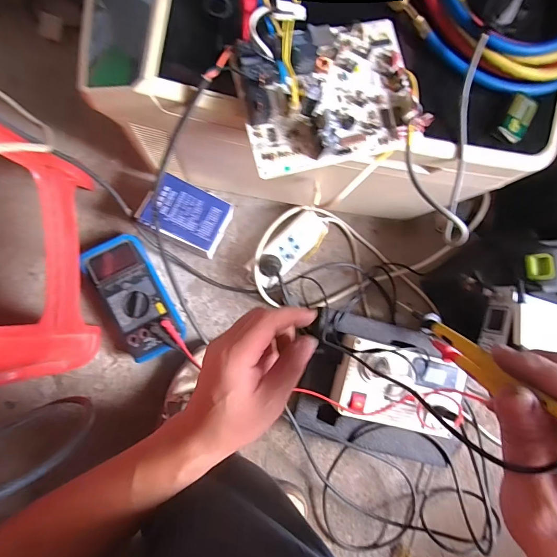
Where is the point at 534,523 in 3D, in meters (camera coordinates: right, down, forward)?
(0.126, 0.121, 0.174)

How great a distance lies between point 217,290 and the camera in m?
0.615

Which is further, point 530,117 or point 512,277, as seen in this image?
point 512,277

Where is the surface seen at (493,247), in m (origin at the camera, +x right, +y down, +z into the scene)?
(0.365, -0.052, 0.598)

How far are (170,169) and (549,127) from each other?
1.596 ft

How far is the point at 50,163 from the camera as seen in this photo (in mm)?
487

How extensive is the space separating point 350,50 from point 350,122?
72 mm

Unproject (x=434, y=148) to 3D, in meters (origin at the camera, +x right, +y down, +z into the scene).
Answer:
(0.165, -0.137, 0.371)

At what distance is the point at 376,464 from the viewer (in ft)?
2.051

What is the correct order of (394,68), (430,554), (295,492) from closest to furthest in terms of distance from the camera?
(394,68)
(295,492)
(430,554)

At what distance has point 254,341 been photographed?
0.874 feet

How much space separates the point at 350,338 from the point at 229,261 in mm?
244

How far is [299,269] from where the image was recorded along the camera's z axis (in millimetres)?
631

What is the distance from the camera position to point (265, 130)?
0.324m

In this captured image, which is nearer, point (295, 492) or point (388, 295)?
point (295, 492)

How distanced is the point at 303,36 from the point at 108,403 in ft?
1.906

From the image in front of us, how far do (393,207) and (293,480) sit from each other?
492mm

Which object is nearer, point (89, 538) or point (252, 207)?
point (89, 538)

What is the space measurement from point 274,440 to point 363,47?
57.7 cm

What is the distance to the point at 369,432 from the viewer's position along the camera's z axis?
58.4 cm

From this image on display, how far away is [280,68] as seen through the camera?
316 millimetres

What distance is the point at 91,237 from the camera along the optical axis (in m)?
0.590

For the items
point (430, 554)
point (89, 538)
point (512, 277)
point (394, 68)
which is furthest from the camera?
point (430, 554)
